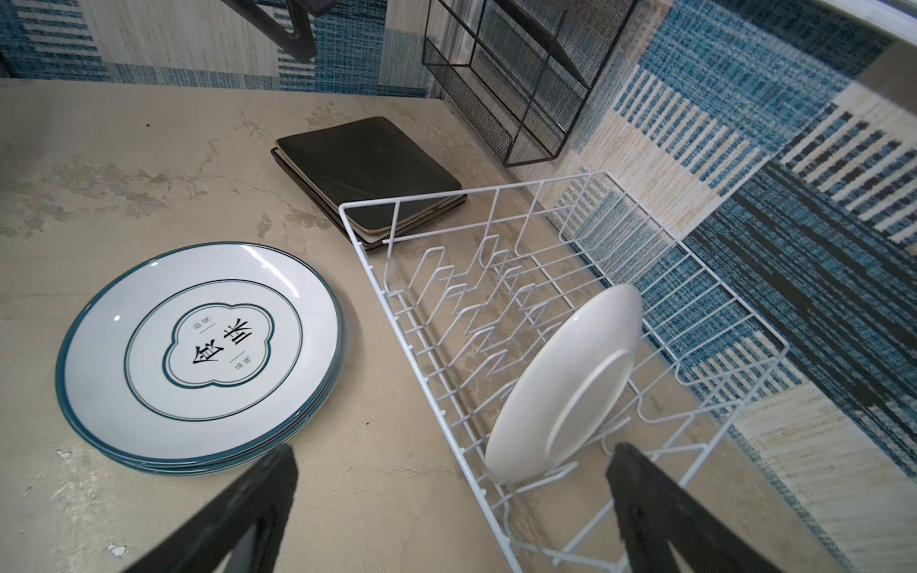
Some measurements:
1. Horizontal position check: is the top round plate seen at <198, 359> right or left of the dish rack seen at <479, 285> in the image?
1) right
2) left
2
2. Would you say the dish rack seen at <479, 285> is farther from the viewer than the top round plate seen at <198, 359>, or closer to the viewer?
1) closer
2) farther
2
